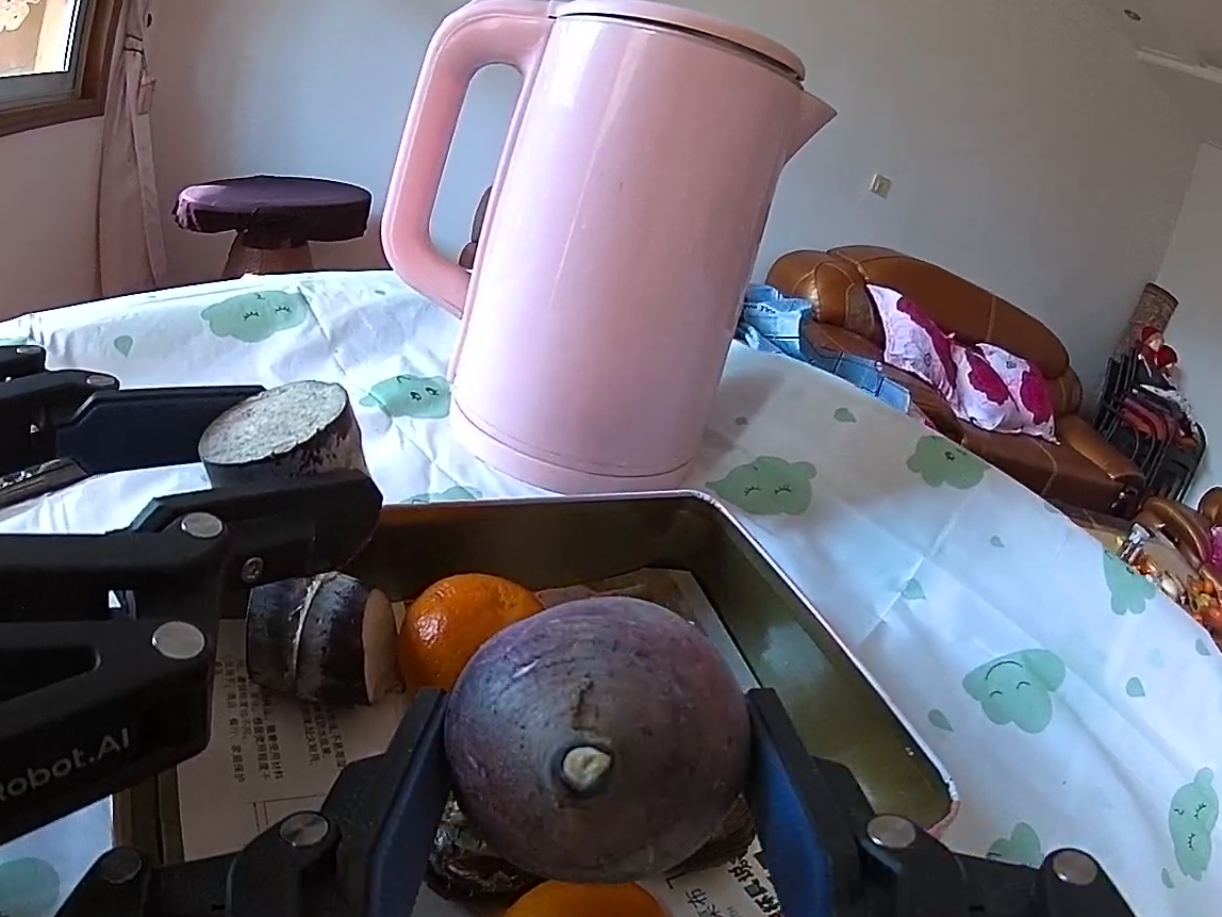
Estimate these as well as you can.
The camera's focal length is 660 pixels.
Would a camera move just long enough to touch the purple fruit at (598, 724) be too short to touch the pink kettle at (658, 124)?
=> Yes
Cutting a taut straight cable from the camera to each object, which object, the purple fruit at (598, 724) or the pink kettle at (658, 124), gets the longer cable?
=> The pink kettle
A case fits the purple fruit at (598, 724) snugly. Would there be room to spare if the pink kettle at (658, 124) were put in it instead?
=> No
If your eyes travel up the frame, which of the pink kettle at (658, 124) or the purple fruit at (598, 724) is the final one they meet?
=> The pink kettle
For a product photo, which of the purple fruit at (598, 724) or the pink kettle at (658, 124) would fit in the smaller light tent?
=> The purple fruit
